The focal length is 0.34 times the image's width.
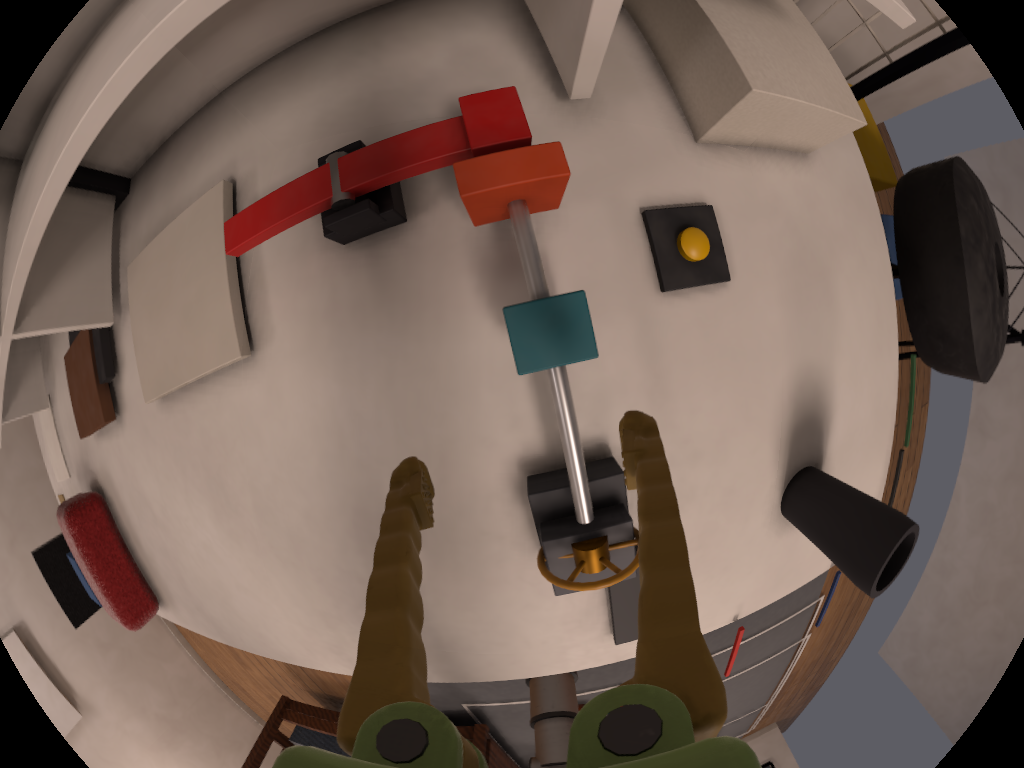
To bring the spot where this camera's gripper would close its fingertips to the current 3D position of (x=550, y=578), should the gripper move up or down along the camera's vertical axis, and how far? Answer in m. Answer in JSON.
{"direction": "down", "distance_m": 0.137}

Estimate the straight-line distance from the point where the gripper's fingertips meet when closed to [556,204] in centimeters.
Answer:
22.1

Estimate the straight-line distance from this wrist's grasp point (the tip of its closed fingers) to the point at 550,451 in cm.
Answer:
20.5

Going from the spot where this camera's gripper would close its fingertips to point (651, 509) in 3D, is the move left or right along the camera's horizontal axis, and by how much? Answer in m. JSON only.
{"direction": "right", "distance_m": 0.034}

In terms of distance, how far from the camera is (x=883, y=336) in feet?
1.08

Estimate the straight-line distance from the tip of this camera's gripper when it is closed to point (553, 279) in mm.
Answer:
223

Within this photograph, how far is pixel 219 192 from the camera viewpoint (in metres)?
0.29

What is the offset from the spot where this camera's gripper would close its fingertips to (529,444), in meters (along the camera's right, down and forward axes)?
(0.013, 0.028, 0.198)

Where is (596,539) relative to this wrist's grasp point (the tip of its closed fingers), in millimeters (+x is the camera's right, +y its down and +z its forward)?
(74, 110, 127)

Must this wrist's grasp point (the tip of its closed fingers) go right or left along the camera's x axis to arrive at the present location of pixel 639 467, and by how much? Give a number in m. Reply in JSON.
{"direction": "right", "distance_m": 0.039}

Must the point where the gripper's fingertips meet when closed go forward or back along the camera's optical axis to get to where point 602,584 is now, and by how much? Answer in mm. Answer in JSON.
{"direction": "forward", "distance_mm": 80}

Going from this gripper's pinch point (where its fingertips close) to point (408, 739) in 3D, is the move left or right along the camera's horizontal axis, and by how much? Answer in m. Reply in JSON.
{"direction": "left", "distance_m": 0.022}

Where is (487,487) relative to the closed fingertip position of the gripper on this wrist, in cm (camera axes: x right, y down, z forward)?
(-3.4, 8.0, 20.8)

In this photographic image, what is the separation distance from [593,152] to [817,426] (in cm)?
47.6

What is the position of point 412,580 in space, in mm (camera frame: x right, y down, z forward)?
(-29, 56, 85)

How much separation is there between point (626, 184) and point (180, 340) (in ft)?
2.00

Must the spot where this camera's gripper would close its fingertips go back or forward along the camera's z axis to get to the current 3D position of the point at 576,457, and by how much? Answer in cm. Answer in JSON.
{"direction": "forward", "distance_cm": 10.7}

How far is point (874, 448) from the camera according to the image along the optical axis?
36.4cm

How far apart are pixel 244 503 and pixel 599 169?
66.1cm

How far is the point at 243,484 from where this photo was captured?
0.39 metres
